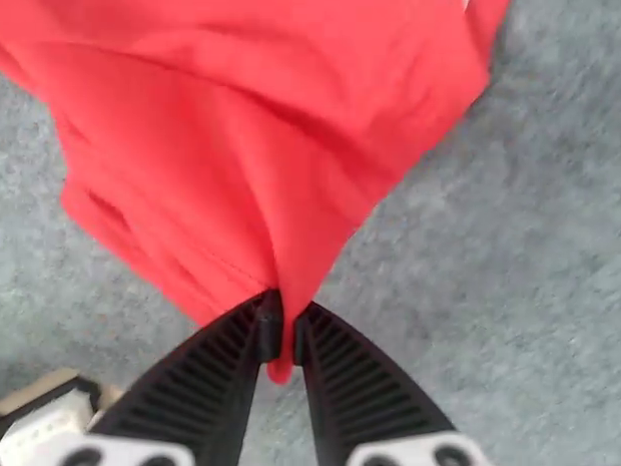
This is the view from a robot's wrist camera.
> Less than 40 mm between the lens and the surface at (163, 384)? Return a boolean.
False
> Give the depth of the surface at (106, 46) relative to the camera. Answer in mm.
180 mm
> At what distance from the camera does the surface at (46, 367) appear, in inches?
10.1 in
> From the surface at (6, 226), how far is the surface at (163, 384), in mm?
184 mm
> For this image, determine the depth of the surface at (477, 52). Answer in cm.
18.6 cm
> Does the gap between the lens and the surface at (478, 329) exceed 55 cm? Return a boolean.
False
